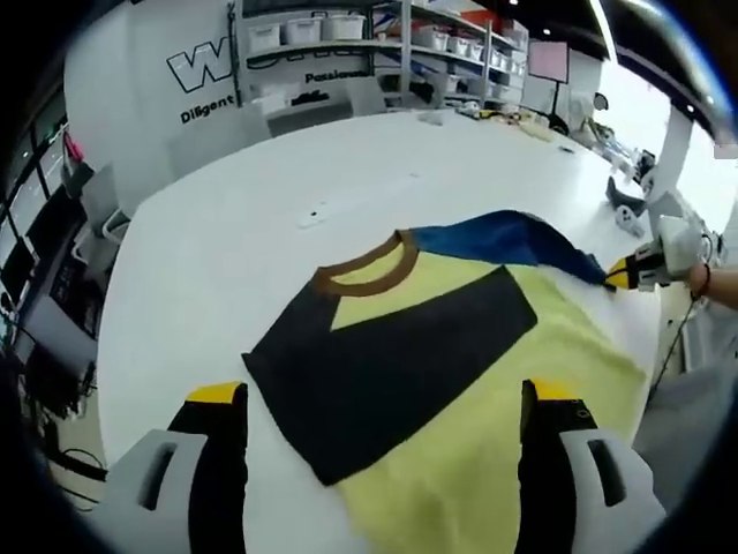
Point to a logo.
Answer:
(213, 72)

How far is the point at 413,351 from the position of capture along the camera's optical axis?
22.2 centimetres

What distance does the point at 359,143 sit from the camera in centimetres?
61.4

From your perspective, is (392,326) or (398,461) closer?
(398,461)

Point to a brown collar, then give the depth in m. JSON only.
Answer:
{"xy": [367, 269], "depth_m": 0.295}

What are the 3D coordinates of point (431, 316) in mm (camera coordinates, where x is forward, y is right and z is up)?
(247, 59, -41)

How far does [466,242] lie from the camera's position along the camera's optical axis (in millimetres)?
320

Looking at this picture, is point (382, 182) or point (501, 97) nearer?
point (382, 182)

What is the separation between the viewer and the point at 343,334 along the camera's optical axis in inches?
9.26

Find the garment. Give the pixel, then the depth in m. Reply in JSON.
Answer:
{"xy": [461, 381], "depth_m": 0.202}

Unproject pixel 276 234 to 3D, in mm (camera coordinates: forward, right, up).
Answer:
(350, -151, 64)

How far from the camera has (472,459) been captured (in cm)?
15.4

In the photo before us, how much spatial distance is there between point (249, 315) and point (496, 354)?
27.3cm

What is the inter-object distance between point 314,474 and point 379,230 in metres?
0.311

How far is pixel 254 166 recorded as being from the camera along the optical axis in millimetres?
553

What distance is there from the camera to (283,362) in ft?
0.699

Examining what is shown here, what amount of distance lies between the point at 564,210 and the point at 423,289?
1.394 ft

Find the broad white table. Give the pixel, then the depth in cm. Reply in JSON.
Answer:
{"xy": [219, 244], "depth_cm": 34.2}

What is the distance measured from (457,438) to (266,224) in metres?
0.389

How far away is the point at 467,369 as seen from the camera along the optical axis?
0.209 meters

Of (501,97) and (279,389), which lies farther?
(501,97)
